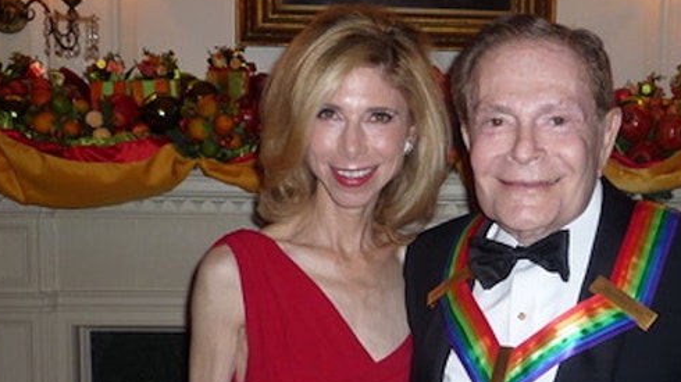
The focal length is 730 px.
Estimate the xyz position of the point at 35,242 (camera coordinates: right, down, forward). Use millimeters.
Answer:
(-1390, 233, 3580)

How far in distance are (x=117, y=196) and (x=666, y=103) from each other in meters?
2.33

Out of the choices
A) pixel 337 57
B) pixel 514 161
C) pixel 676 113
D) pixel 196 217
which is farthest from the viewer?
pixel 196 217

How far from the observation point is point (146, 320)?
12.0 feet

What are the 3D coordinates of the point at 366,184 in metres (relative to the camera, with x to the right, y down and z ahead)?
(0.07, -0.02, 1.78)

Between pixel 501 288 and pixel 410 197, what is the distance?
0.49 meters

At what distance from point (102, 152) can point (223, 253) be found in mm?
1489

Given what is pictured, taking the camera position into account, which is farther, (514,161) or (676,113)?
(676,113)

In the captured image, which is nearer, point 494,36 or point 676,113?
point 494,36

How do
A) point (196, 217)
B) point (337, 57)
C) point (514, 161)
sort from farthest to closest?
point (196, 217)
point (337, 57)
point (514, 161)

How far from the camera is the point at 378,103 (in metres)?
1.72

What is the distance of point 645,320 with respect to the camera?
1.25m

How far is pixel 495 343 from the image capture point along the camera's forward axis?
4.58 feet

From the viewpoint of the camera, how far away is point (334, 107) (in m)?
1.73

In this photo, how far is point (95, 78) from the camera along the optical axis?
124 inches

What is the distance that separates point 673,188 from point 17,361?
311cm

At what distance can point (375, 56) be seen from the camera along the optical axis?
1712 millimetres

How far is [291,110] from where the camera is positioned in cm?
175

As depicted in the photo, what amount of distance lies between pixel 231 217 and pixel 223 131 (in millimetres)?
653

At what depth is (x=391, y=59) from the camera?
1.73 metres

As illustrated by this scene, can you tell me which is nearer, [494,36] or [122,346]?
[494,36]

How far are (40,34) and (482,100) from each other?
9.31 feet

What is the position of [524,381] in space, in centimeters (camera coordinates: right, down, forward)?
(34, 35, 132)
